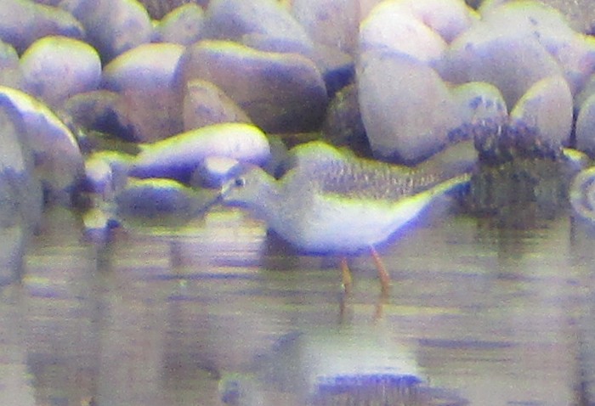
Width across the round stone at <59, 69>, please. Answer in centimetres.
8 cm

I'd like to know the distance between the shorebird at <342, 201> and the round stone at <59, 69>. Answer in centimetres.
31 cm

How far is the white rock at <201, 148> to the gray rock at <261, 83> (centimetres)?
8 cm

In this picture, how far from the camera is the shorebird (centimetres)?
118 cm

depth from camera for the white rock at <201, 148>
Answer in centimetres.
124 cm

